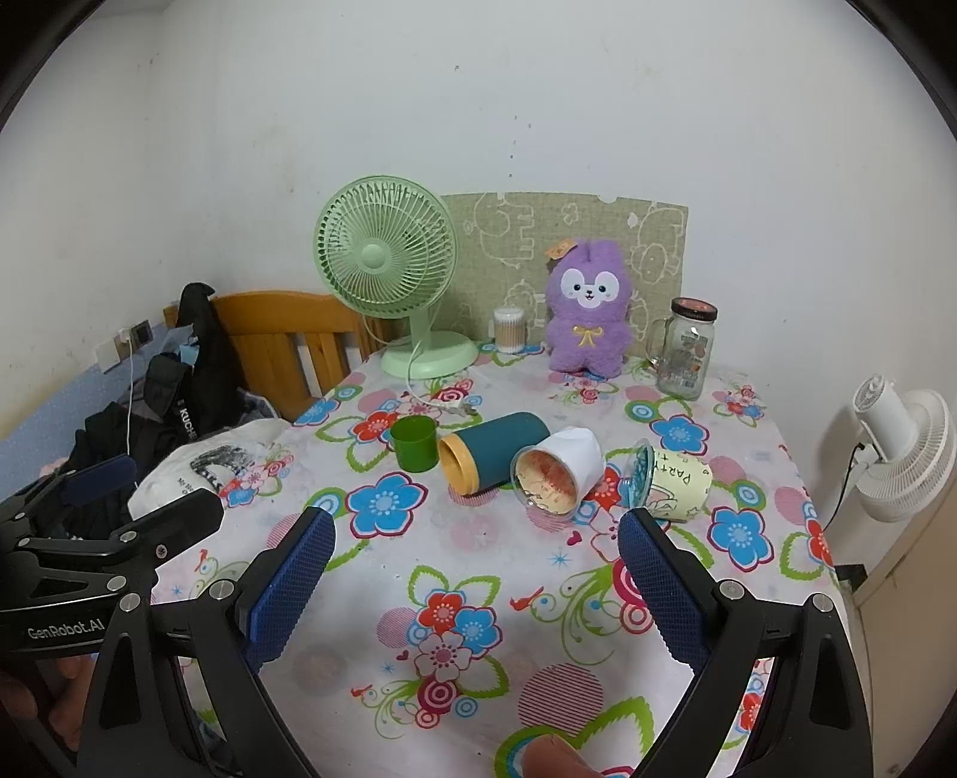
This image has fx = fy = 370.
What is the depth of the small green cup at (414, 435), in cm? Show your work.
Real span ~ 6.7 cm
Edges: (410, 415), (421, 471)
Span in the image = sqrt((421 - 410)**2 + (471 - 415)**2) = 57 px
Distance from the camera = focal length * real span / span in the image = 370 * 6.7 / 57 = 43.5 cm
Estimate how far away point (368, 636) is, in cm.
24.2
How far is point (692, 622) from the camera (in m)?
0.063
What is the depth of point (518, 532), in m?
0.328
